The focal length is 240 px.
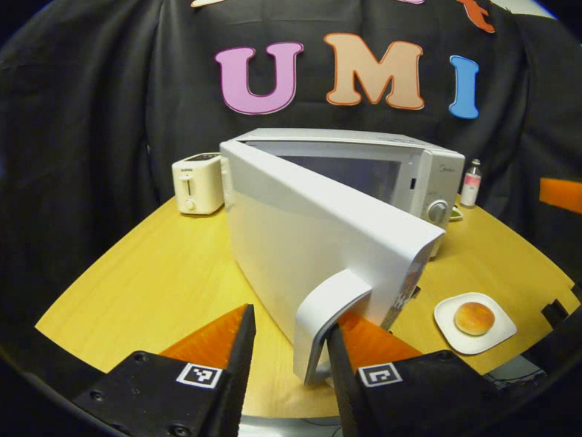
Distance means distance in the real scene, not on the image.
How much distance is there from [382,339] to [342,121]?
0.776 meters

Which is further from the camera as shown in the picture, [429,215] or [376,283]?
[429,215]

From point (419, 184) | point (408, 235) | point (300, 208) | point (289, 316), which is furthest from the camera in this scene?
point (419, 184)

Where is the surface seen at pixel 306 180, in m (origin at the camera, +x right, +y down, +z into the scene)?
(0.012, -0.033, 0.175)

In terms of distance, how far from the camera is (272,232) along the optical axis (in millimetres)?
229

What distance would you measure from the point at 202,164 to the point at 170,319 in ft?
1.500

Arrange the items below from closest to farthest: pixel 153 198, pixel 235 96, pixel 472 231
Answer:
pixel 472 231 < pixel 235 96 < pixel 153 198

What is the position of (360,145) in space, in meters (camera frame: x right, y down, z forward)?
(0.112, -0.131, 0.348)

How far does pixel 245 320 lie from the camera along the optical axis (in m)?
0.122

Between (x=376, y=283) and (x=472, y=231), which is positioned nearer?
(x=376, y=283)

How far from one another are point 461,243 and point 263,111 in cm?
77.5

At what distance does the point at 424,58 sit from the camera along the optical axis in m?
0.544

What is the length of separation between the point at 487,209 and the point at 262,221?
113.1 cm

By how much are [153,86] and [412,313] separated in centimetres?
109.2

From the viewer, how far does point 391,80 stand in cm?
61.9

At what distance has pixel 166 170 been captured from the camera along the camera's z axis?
82.7 centimetres

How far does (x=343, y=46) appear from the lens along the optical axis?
1.872 feet

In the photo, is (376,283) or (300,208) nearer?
(376,283)

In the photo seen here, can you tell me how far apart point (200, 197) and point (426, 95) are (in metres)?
0.845

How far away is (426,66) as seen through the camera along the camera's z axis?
0.560 metres

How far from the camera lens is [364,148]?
35.2 centimetres

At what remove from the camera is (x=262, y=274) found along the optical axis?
295 millimetres

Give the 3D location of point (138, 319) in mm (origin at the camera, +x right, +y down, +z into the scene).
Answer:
(-241, 187, 287)
